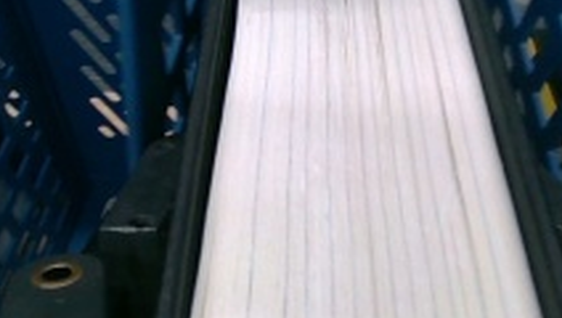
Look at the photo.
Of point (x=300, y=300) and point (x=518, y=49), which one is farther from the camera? Point (x=518, y=49)
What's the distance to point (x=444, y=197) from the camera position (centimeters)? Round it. 8 centimeters
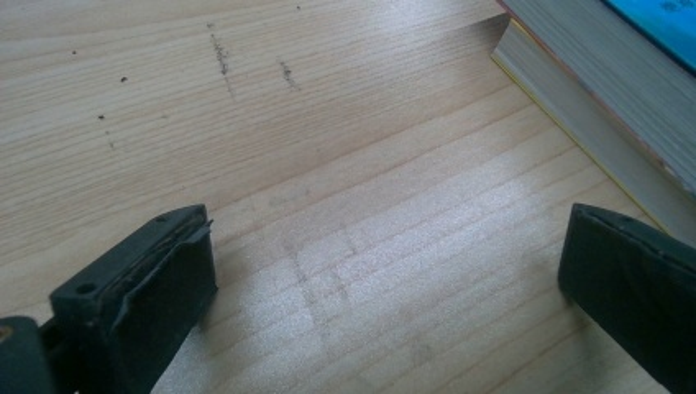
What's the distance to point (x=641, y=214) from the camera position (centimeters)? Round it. 10 centimeters
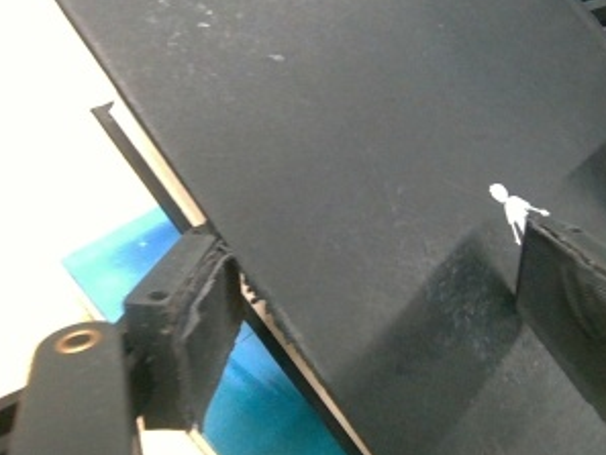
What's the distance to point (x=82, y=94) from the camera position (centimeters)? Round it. 26 centimeters
